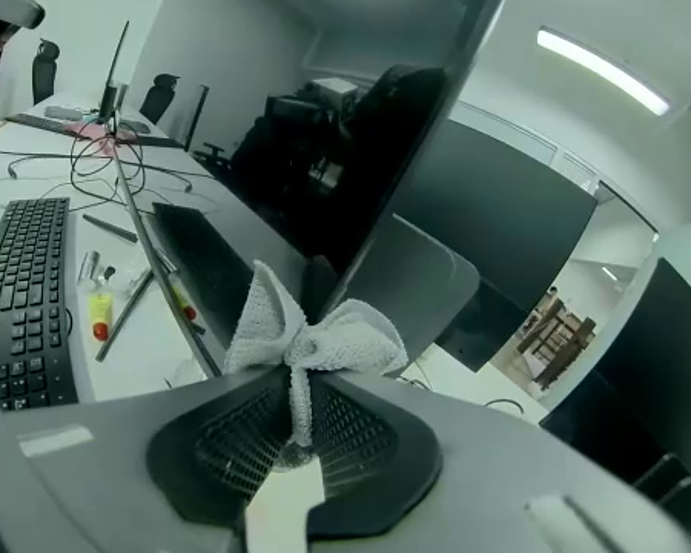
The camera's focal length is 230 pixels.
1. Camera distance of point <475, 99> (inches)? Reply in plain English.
The z-distance from the camera to point <475, 99> is 76.9 in.
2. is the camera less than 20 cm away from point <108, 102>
no
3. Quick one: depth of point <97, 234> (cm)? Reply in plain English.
The estimated depth of point <97, 234> from the camera is 27.3 cm.
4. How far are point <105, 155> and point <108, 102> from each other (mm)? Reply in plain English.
Measured point to point, point <105, 155> and point <108, 102> are 197 mm apart.
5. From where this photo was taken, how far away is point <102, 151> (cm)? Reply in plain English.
Point <102, 151> appears at a camera distance of 47.2 cm.
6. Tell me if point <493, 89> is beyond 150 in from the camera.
no
